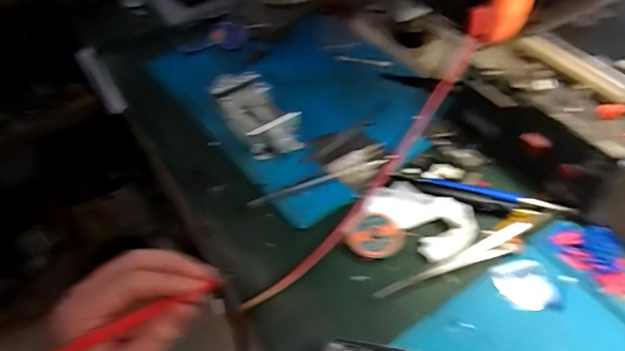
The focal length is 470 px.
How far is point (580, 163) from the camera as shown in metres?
0.403

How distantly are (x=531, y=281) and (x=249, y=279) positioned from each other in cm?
23.8

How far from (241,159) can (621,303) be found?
0.370 m

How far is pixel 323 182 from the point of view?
18.51 inches

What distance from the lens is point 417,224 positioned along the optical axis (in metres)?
0.431

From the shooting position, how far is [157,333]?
317 mm

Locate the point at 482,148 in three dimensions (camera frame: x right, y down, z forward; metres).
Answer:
(0.174, -0.028, 0.484)

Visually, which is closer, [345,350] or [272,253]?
[345,350]

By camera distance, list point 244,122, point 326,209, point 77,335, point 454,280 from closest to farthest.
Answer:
point 77,335 < point 454,280 < point 326,209 < point 244,122

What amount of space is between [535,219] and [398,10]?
25.7cm

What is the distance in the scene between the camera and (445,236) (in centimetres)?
41.8

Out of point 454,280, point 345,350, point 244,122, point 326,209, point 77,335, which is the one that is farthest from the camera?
point 244,122

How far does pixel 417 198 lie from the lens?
44.9 centimetres

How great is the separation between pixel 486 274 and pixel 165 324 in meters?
0.256

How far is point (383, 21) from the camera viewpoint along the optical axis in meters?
0.623

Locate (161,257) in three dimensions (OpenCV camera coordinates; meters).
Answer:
(-0.103, 0.056, 0.324)

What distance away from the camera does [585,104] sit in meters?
0.397

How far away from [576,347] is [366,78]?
36.5cm

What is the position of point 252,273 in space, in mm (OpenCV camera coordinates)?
(-54, 89, 429)

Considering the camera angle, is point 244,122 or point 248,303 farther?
point 244,122

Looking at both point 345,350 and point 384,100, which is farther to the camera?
point 384,100

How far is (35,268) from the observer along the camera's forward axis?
121.9 cm

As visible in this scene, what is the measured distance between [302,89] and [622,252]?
0.361 m
